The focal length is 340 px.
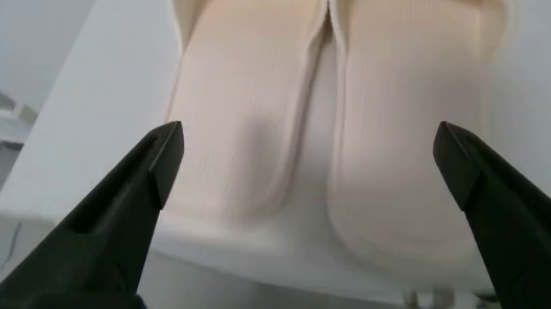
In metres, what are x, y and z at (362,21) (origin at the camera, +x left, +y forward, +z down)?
(-0.059, 0.229, -0.090)

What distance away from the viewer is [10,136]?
1126 millimetres

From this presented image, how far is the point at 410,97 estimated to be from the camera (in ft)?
0.66

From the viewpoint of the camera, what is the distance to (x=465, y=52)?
0.22 metres

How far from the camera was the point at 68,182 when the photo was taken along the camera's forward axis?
0.21m

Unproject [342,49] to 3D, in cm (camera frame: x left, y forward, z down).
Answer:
(-4.2, 21.5, -6.6)

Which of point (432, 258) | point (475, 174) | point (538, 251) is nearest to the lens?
point (538, 251)

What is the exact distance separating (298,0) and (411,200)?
0.518 feet

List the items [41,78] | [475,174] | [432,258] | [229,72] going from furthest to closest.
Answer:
[41,78], [229,72], [432,258], [475,174]

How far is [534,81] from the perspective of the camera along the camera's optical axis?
8.12 inches

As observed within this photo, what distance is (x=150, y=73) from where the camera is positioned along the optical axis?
23.9 cm

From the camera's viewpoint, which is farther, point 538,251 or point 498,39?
point 498,39

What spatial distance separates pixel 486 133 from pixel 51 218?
0.847 feet

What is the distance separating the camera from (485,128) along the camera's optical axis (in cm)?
19.6

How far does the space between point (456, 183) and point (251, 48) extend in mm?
157

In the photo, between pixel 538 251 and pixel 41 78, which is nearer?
pixel 538 251

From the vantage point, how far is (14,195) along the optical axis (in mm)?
214

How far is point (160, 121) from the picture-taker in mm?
224

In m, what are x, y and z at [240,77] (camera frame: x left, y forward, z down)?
(0.021, 0.216, -0.048)

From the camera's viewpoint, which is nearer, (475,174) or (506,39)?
(475,174)

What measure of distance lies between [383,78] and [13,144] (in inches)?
53.99

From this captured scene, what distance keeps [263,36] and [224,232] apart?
129 millimetres

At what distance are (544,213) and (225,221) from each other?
14.2cm
